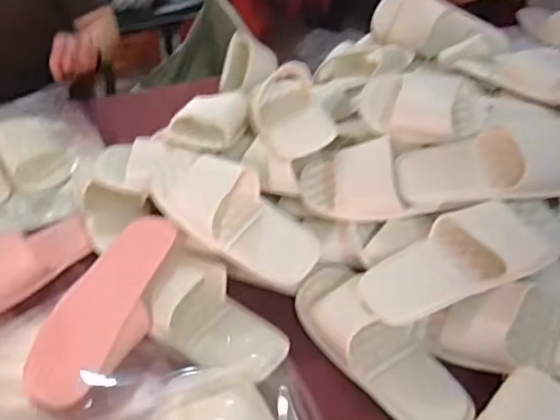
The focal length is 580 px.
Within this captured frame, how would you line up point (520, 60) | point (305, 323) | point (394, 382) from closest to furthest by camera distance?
point (394, 382) < point (305, 323) < point (520, 60)

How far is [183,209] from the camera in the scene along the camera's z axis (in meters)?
0.676

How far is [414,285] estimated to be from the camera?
1.992 feet

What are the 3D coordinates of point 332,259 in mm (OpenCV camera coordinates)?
(63, 60, 696)

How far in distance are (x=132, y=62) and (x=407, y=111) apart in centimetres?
196.0

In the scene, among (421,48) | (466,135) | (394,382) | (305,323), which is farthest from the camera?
(421,48)

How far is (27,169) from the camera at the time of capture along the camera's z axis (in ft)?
2.763

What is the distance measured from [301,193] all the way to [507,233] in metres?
0.240

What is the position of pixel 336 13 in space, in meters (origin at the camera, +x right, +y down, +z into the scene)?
(0.268, -0.928, 2.722)

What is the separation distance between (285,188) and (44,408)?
14.09 inches

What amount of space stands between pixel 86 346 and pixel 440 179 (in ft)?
1.430

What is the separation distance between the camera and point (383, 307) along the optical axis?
1.966ft

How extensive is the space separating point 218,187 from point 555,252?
375mm

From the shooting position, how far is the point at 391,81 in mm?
731

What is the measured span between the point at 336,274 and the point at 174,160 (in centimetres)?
24.6

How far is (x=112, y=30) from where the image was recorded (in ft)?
3.906

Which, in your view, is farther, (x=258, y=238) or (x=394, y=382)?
(x=258, y=238)

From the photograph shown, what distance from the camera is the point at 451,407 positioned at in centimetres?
55.9

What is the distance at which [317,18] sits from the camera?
8.885 ft

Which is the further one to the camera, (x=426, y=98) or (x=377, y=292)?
(x=426, y=98)

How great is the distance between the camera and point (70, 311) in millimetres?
620

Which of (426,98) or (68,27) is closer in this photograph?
(426,98)

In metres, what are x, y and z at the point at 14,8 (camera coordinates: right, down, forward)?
(-0.505, -0.383, 1.096)
